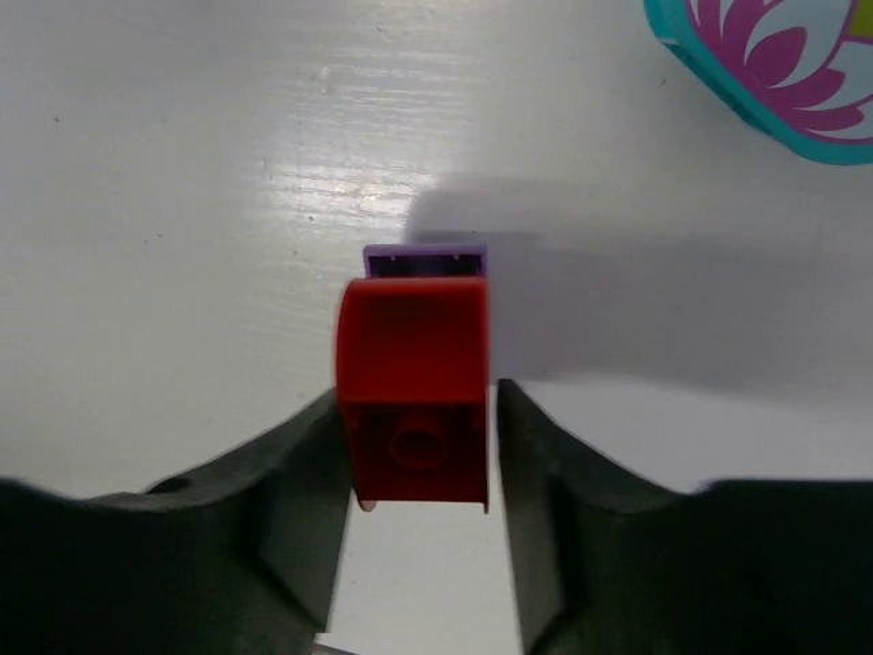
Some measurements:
[request] Zoomed in at the bottom of this image and scrolling up, which of the purple brick at pixel (423, 255) or the red brick at pixel (415, 362) comes into view first?
A: the purple brick
B: the red brick
[reply] B
[request] Zoomed in at the bottom of this image and scrolling up, which of the purple brick at pixel (423, 255) or the red brick at pixel (415, 362) comes into view first?
A: the purple brick
B: the red brick
[reply] B
